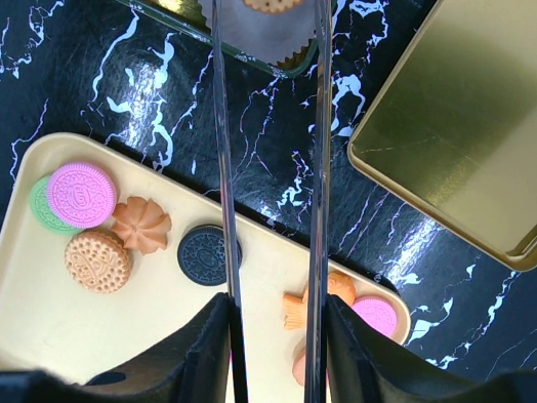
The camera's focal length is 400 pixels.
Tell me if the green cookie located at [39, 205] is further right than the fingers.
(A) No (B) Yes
(A)

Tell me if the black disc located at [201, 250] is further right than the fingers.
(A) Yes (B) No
(B)

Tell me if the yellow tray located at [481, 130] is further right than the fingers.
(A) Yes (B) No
(A)

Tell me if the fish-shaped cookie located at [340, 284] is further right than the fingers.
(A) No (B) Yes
(B)

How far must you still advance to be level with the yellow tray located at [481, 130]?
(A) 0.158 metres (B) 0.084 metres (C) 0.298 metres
(A)

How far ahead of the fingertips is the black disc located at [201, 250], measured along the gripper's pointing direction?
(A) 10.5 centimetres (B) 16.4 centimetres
(A)

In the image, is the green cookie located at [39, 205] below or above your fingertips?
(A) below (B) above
(B)

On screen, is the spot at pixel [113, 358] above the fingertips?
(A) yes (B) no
(B)

